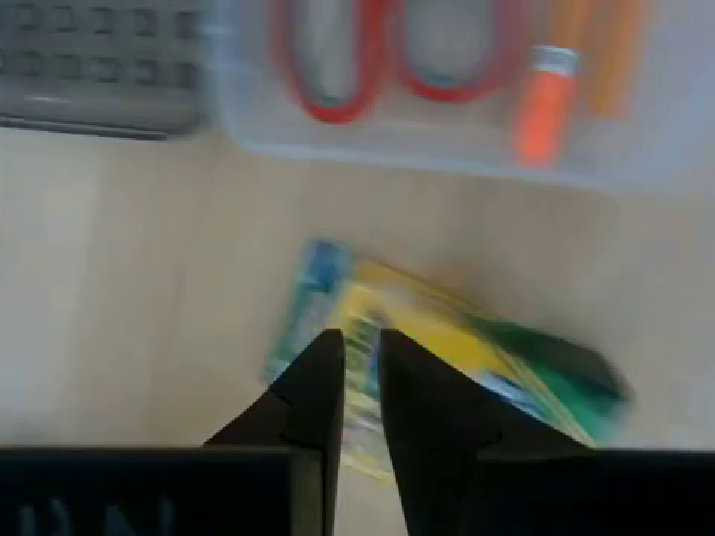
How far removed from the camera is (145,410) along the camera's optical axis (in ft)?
0.70

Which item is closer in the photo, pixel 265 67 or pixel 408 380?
pixel 408 380

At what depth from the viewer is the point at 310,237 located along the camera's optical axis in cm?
18.4

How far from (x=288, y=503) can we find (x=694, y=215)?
176mm

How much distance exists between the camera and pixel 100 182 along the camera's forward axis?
190 millimetres

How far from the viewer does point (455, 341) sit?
164 mm

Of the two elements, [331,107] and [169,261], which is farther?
[169,261]

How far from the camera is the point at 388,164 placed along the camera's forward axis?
173 mm

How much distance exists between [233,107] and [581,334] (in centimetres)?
15.0

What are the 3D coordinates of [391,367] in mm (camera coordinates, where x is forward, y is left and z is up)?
(87, -6, -18)

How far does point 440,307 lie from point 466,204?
3.7cm

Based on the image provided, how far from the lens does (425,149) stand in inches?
6.70

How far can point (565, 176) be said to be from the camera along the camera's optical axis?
0.547ft

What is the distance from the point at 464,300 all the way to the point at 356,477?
9.1 centimetres

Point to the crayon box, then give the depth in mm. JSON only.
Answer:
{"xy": [441, 332], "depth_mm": 165}

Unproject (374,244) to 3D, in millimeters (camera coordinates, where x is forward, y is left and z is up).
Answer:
(181, -6, 9)

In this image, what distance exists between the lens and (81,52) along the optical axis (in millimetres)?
170

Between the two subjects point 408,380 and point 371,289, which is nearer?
point 408,380
